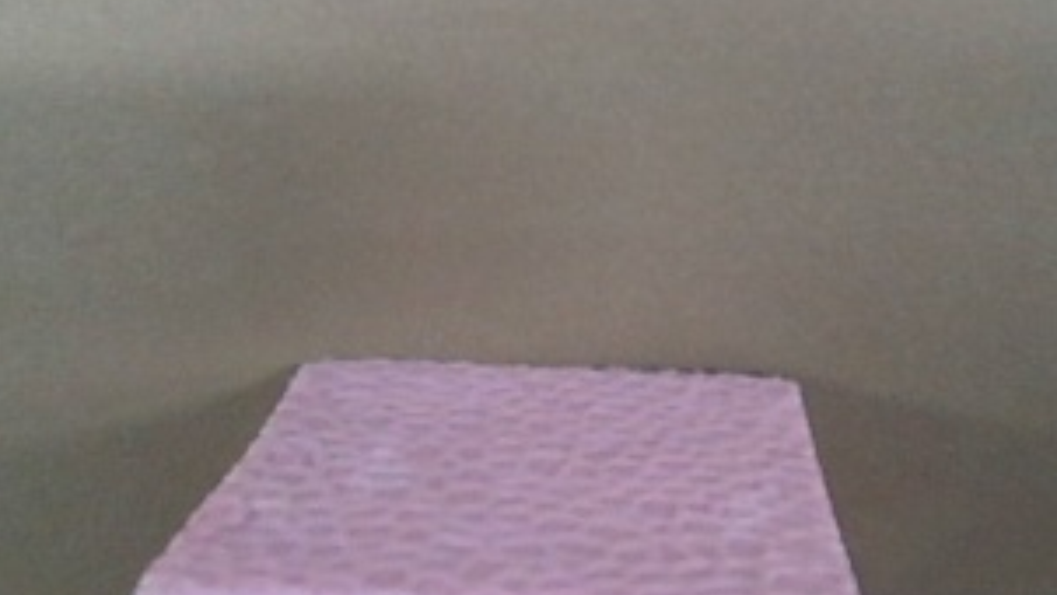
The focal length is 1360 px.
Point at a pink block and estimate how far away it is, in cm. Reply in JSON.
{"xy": [509, 575], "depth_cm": 11.2}
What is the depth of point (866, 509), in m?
0.169
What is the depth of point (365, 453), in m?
0.135
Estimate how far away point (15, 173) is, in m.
0.157
